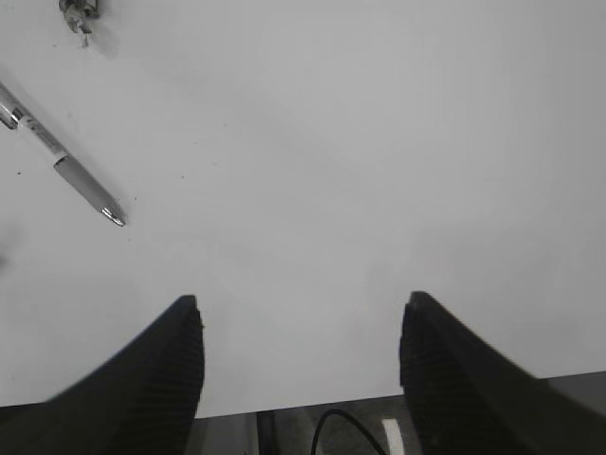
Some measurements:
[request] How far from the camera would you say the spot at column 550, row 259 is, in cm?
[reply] 33.8
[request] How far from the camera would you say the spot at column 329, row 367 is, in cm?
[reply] 33.6
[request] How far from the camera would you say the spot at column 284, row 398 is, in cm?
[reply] 33.7
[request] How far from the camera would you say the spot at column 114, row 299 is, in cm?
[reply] 31.8
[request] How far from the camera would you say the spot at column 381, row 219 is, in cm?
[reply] 32.5
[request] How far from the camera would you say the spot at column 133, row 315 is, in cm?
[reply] 32.0
